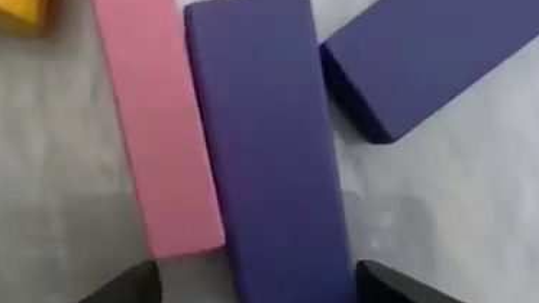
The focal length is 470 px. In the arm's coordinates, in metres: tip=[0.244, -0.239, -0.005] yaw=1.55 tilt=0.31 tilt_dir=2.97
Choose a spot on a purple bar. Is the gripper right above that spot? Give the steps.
Purple bar: at (265, 163)
Where the gripper would land: (250, 286)
Offset right in the picture ≈ -0.001 m
Offset up in the picture ≈ 0.028 m
Picture right, in the arm's axes = (cos(yaw), sin(yaw)) = (cos(1.55), sin(1.55)) = (0.021, 1.000)
Picture up, in the arm's axes = (-sin(yaw), cos(yaw)) = (-1.000, 0.021)
Move = offset right * picture right + offset up * picture up = -0.001 * (0.021, 1.000) + 0.028 * (-1.000, 0.021) = (-0.028, 0.000) m
Target = tip + move = (0.244, -0.239) + (-0.028, 0.000) = (0.216, -0.239) m
Distance to move = sqrt((-0.028)^2 + 0.000^2) = 0.028 m
Lined up (within 0.02 m)? 0.028 >= 0.02, so no
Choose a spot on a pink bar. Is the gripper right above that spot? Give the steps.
Pink bar: at (155, 105)
Where the gripper would land: (250, 286)
Offset right in the picture ≈ -0.021 m
Offset up in the picture ≈ 0.038 m
Picture right, in the arm's axes = (cos(yaw), sin(yaw)) = (cos(1.55), sin(1.55)) = (0.021, 1.000)
Picture up, in the arm's axes = (-sin(yaw), cos(yaw)) = (-1.000, 0.021)
Move = offset right * picture right + offset up * picture up = -0.021 * (0.021, 1.000) + 0.038 * (-1.000, 0.021) = (-0.038, -0.020) m
Target = tip + move = (0.244, -0.239) + (-0.038, -0.020) = (0.206, -0.259) m
Distance to move = sqrt((-0.038)^2 + (-0.020)^2) = 0.043 m
Lined up (within 0.02 m)? 0.043 >= 0.02, so no
